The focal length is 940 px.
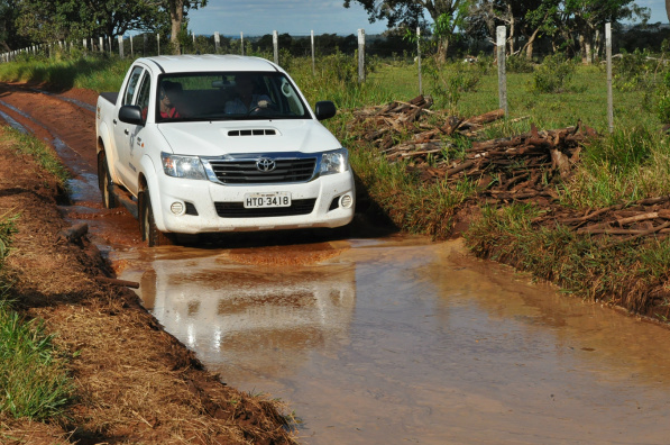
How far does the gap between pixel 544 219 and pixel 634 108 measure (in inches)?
483

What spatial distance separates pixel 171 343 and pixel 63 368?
118cm

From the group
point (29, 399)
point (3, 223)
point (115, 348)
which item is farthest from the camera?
point (3, 223)

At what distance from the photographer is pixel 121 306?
6465 mm

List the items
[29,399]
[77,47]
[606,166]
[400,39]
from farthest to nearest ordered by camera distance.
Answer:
[400,39], [77,47], [606,166], [29,399]

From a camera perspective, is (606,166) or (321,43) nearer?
(606,166)

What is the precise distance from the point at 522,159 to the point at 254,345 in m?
4.90

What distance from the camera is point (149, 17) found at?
242 ft

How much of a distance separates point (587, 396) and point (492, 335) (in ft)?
4.13

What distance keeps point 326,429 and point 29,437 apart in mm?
1666

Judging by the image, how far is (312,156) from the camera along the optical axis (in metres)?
8.82

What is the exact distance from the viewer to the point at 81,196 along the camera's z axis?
12.9 m

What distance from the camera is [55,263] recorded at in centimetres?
726

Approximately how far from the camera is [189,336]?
21.6 ft

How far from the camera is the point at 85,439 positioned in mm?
3964

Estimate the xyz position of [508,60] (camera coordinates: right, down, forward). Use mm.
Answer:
(7509, -7004, 41057)

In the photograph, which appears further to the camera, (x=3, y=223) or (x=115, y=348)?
(x=3, y=223)

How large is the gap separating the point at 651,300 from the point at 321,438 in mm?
3271

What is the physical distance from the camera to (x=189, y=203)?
855 centimetres

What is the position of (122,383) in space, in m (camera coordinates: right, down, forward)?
(-1.09, 0.82, 4.81)

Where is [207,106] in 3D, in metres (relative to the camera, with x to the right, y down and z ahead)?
(-1.30, -1.18, 9.60)

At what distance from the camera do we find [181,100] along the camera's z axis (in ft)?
31.4
